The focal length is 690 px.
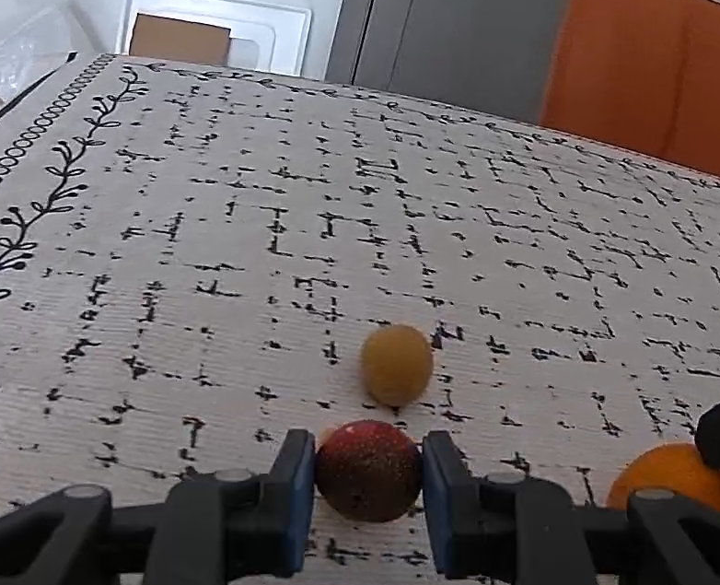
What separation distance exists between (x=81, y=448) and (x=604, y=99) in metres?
0.704

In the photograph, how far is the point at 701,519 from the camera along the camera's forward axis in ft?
0.275

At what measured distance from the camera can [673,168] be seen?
551 mm

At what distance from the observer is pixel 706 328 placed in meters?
0.329

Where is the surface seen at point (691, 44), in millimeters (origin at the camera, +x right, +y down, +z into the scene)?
(443, -331, 798)

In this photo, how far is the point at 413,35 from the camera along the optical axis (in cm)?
164.5

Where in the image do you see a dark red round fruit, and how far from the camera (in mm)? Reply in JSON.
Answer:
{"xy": [367, 470], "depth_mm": 135}

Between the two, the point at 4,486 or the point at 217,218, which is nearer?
the point at 4,486

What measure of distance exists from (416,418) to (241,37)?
1562 mm

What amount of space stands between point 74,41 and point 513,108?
113.4cm

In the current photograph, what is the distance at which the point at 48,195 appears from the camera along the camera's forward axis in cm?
29.4

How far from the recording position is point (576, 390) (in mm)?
264

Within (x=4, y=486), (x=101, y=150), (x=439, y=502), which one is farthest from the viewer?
(x=101, y=150)

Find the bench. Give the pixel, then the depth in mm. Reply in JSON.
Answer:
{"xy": [214, 224], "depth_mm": 302}

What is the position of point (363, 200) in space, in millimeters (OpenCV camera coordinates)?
(2, -48, 355)

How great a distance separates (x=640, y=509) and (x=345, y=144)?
0.352 meters

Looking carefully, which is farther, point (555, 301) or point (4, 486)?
point (555, 301)

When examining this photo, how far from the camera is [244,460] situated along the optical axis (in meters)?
0.199

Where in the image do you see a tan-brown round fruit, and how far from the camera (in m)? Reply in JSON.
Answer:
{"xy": [395, 362], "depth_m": 0.228}

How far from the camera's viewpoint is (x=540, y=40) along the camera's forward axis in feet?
5.468
